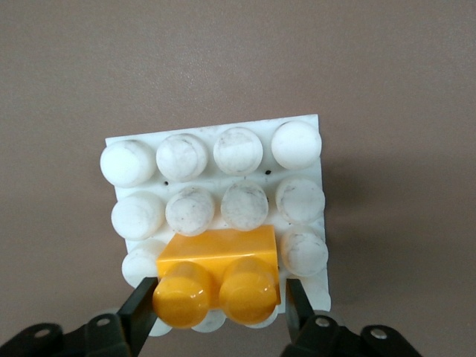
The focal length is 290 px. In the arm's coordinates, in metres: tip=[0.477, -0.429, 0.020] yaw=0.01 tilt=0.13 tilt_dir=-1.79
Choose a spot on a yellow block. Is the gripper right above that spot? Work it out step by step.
Yellow block: at (224, 269)
Going straight down, the gripper lands at: (222, 290)
Offset right in the image: about 0.003 m
Offset up in the image: about 0.022 m
Image right, in the arm's axes = (cos(yaw), sin(yaw)) = (cos(0.01), sin(0.01)) = (1.000, 0.010)
Image up, in the arm's axes = (-sin(yaw), cos(yaw)) = (-0.010, 1.000)
Move = offset right * image right + offset up * image up = 0.003 * (1.000, 0.010) + 0.022 * (-0.010, 1.000) = (0.003, 0.022) m
Goal = tip + move = (0.477, -0.429) + (0.003, 0.022) = (0.480, -0.407) m
Length of the move = sqrt(0.003^2 + 0.022^2) = 0.022 m
Lined up (within 0.02 m)? 0.022 >= 0.02, so no
